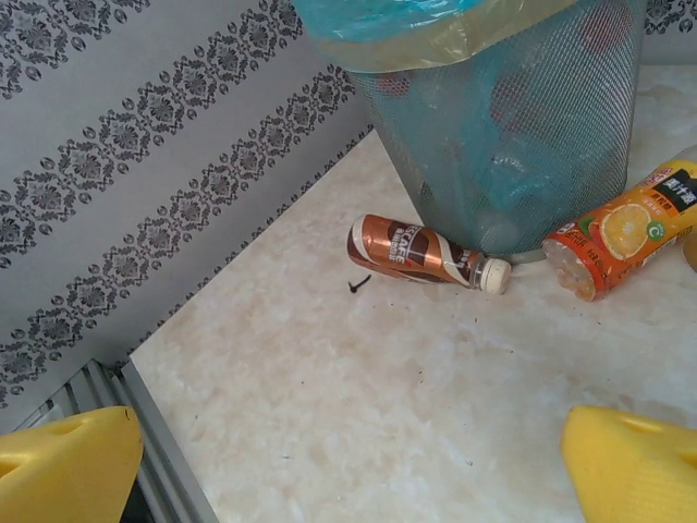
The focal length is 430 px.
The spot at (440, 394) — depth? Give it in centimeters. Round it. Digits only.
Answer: 36
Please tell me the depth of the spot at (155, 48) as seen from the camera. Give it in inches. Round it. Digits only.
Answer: 21
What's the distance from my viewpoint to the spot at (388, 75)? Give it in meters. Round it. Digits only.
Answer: 0.30
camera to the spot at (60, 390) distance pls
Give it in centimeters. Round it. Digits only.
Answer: 59
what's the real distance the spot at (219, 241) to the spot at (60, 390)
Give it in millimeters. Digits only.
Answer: 303
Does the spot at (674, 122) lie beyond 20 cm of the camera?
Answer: yes
